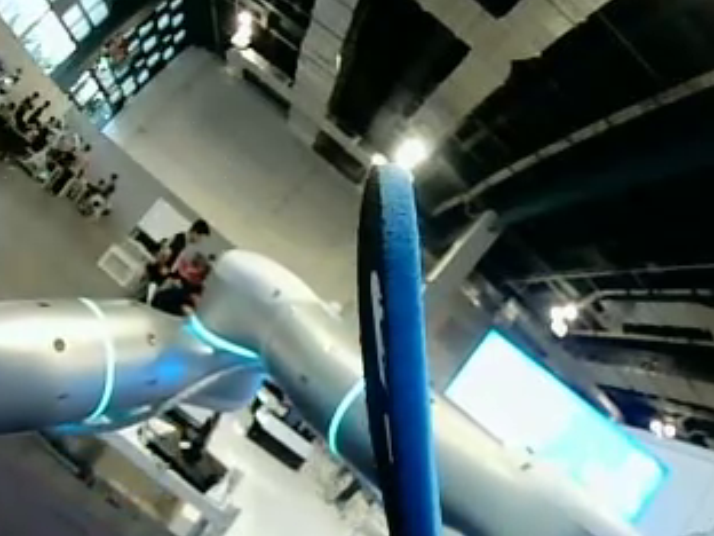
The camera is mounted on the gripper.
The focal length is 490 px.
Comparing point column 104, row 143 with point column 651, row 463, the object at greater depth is point column 104, row 143.
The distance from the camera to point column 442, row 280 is 7.59 m.
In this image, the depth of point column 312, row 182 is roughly 8.56 m.
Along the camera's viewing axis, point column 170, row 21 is 7.89 m out.
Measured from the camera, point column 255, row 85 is 8.71 m away.
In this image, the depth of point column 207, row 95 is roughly 8.47 m.
